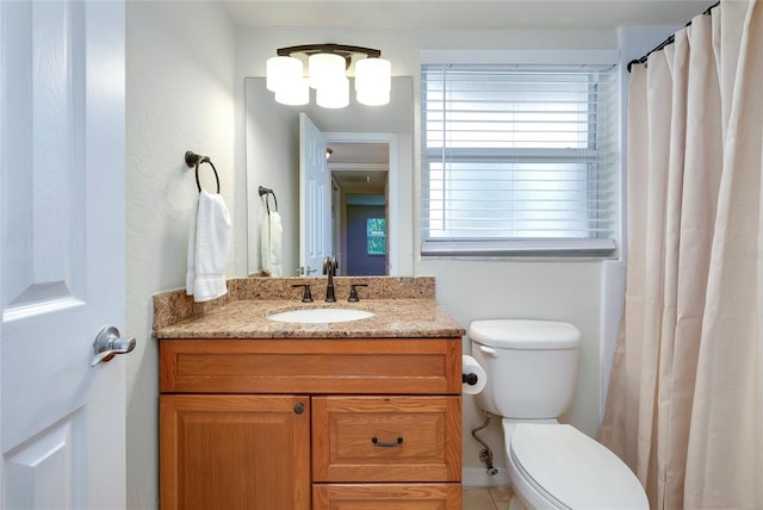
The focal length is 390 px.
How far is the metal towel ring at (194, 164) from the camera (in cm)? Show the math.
Endpoints: (186, 151), (219, 194)
Actual size ≈ 18.1 cm
Size in the image = √((219 - 186)² + (194 - 151)²) = 54 px
Distance from the camera = focal length × actual size / size in the image = 390 × 18.1 / 54 = 130.7 cm
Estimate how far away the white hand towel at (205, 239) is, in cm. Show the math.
Endpoints: (212, 193), (205, 302)
Actual size ≈ 35.0 cm
Size in the image = √((212 - 205)² + (302 - 193)²) = 109 px
Distance from the camera = focal length × actual size / size in the image = 390 × 35.0 / 109 = 125.2 cm
